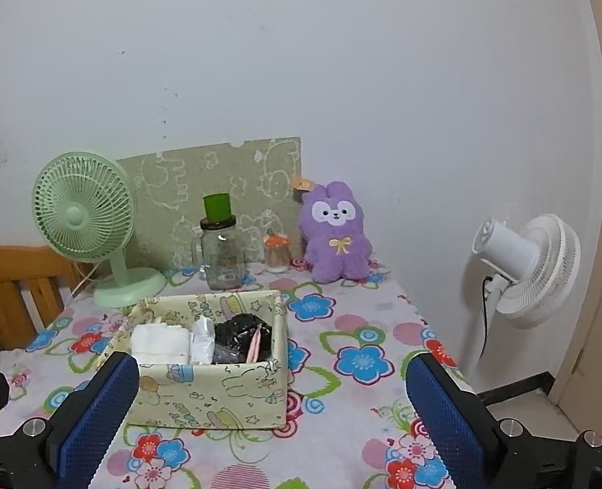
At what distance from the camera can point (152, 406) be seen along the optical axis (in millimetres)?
302

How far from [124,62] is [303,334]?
2.288ft

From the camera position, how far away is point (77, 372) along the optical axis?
0.40 metres

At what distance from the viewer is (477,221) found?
2.715ft

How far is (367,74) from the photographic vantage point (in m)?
0.69

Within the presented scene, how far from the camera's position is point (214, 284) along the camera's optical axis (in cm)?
65.1

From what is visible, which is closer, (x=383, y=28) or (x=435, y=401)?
(x=435, y=401)

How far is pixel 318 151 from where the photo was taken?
0.73 metres

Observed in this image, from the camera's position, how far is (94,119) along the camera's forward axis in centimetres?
64.6

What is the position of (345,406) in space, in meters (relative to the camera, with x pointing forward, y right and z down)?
(0.356, 0.055, 0.186)

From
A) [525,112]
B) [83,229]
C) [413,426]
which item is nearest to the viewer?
[413,426]

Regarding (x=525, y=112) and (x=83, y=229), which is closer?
(x=83, y=229)

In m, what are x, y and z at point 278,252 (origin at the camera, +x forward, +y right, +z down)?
(0.708, -0.046, 0.016)

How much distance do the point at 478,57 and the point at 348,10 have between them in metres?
0.36

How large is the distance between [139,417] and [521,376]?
1.37 m

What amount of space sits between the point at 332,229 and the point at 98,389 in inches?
23.92

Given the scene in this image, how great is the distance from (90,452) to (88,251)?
57.7 centimetres

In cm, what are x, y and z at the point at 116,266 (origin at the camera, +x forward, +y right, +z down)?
(63.8, -39.1, 4.3)

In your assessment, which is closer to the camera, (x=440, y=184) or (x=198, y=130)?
(x=198, y=130)

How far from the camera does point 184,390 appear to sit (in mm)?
296

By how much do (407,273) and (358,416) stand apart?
1.866ft

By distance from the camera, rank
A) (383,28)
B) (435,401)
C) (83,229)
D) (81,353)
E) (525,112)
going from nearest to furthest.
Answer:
(435,401) < (81,353) < (83,229) < (383,28) < (525,112)

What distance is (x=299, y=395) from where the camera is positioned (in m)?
0.38
